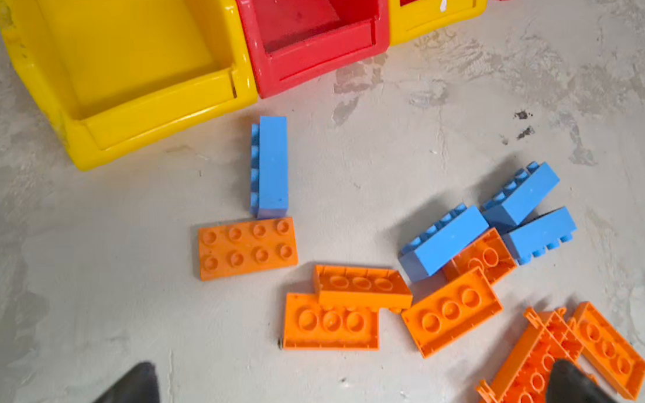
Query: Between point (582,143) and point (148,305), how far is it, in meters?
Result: About 0.404 m
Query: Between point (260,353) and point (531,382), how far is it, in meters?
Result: About 0.186 m
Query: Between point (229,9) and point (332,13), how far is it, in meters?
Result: About 0.135 m
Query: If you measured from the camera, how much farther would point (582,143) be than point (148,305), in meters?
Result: About 0.110 m
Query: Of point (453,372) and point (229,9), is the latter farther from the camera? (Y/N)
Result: N
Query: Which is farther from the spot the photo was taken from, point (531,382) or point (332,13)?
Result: Point (332,13)
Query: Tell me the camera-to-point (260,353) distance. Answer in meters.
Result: About 0.272 m
